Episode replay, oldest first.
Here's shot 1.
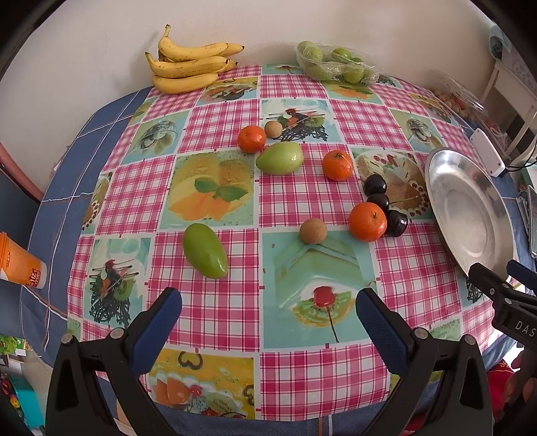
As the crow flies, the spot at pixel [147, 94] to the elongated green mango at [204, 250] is 51 cm.
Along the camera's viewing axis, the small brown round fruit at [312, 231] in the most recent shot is 19 cm out.
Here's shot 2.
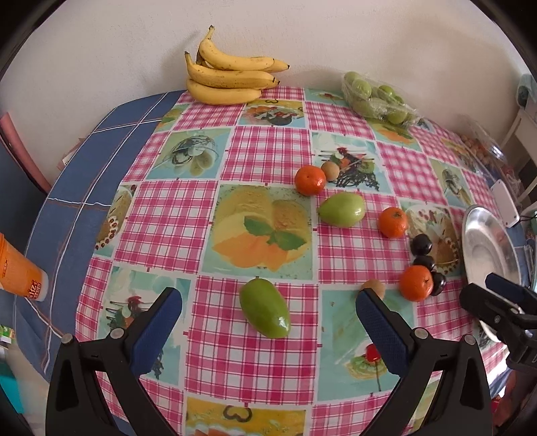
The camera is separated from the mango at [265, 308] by 16 cm.
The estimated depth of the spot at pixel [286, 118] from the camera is 33 cm.
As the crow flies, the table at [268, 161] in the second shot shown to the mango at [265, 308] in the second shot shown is 20 cm.
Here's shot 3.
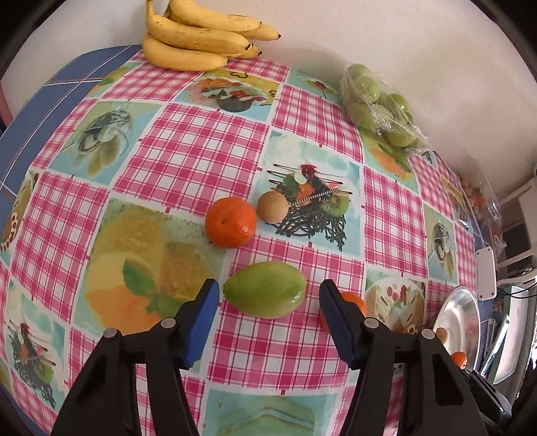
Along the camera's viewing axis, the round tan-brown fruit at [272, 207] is 16 cm out.
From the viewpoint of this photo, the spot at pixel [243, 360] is 13 cm away.
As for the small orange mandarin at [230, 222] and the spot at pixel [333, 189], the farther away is the spot at pixel [333, 189].
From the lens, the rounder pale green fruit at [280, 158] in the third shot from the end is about 21 cm away.
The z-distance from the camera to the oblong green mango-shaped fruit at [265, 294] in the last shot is 12 cm.
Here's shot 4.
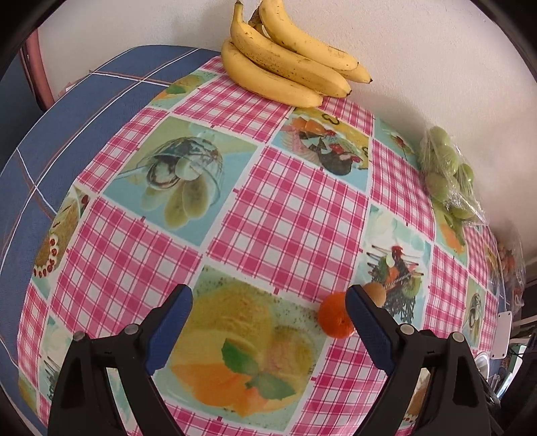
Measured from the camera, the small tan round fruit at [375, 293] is 15 cm away.
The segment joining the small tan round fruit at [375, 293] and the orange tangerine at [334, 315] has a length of 5 cm.
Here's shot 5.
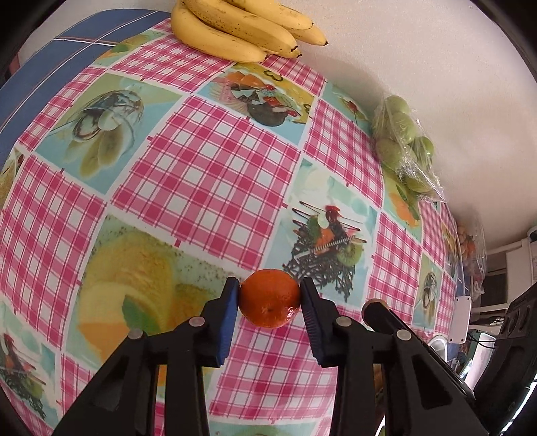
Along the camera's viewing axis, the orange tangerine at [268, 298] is 11 cm out.
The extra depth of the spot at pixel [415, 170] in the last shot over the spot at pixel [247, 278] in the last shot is 11 cm.
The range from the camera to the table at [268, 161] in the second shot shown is 28 cm.
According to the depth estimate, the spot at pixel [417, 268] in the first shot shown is 19 cm from the camera.
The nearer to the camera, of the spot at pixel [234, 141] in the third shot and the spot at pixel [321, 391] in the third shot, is the spot at pixel [321, 391] in the third shot.
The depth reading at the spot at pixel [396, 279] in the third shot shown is 19 cm.
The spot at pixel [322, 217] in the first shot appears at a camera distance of 22 cm.
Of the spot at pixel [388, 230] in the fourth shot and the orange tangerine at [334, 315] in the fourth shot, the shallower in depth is the orange tangerine at [334, 315] in the fourth shot.
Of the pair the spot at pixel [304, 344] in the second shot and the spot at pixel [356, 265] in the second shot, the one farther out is the spot at pixel [356, 265] in the second shot.
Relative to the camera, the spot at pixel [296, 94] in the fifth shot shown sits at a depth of 22 cm.
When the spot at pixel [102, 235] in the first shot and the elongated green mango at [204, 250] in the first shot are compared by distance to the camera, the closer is the elongated green mango at [204, 250] in the first shot.
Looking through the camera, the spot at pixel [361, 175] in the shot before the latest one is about 22 cm away.
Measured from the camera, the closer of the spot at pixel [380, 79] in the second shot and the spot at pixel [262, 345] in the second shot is the spot at pixel [262, 345] in the second shot.
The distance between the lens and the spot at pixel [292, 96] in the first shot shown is 31 cm.
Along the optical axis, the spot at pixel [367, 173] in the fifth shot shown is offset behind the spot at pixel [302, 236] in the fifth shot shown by 6 cm.
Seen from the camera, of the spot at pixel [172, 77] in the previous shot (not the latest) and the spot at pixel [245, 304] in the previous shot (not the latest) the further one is the spot at pixel [172, 77] in the previous shot (not the latest).
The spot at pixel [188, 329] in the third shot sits 7 cm from the camera.
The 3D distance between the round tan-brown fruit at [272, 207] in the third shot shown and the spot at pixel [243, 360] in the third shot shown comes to 12 cm.
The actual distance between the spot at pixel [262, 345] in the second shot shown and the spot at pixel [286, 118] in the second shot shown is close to 35 cm.
